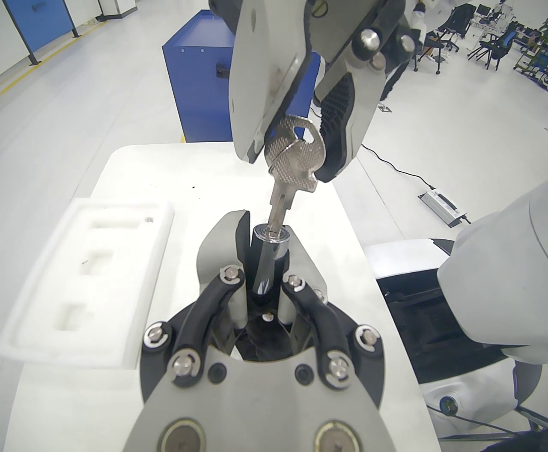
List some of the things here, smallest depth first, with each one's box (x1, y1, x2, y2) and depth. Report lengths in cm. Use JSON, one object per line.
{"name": "white foam tray", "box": [0, 199, 174, 369], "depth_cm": 30.6}
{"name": "blue metal cabinet", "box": [162, 10, 320, 142], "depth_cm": 50.3}
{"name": "silver power adapter", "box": [418, 189, 466, 228], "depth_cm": 129.3}

